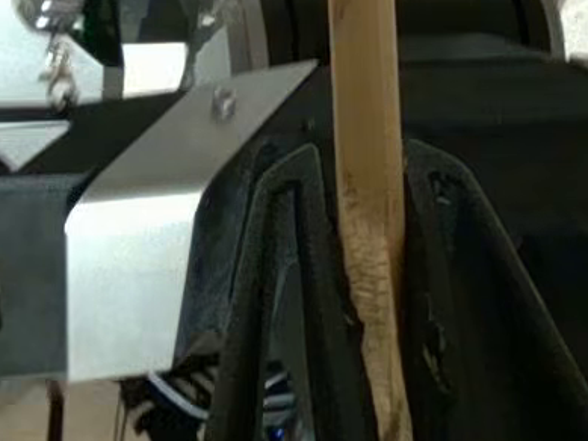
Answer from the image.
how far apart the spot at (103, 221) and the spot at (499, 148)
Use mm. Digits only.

168

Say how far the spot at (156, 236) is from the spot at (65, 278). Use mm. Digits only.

48

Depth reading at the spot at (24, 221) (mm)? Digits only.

376

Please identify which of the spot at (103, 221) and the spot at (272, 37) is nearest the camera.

spot at (103, 221)

